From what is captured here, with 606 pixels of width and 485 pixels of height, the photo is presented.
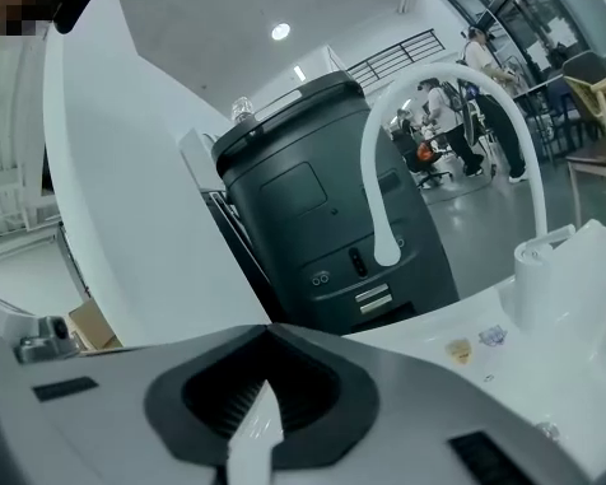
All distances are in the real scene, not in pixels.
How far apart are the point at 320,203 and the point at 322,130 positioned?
0.641 ft

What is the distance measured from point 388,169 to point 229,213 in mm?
730

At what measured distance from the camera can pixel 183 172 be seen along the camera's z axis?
350 millimetres

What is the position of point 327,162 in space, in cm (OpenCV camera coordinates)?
(6.9, -20.8, 48.3)

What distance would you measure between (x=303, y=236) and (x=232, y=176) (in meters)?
0.278

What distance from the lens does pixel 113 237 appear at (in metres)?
0.188

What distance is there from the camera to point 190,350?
2.68 inches

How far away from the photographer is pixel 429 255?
0.540 m

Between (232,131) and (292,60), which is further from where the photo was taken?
(292,60)

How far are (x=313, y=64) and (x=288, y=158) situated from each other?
5.738 meters

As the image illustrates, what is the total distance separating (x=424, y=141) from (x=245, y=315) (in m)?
3.656

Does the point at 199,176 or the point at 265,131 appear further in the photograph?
the point at 199,176

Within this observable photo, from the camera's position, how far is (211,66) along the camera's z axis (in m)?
3.051

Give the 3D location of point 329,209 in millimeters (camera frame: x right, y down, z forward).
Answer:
(70, -87, 507)

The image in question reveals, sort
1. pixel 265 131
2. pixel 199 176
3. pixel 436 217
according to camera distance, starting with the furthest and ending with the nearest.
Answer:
pixel 436 217 > pixel 199 176 > pixel 265 131

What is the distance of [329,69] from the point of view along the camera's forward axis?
4.139 m

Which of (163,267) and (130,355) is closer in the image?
(130,355)

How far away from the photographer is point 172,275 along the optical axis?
10.23 inches

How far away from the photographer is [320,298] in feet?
1.862

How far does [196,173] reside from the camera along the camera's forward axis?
149.5 cm

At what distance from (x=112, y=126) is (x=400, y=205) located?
684 mm

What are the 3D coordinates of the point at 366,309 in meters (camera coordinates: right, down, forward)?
(0.191, 0.200, 0.562)

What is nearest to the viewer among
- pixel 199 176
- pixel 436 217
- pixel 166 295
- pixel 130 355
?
pixel 130 355
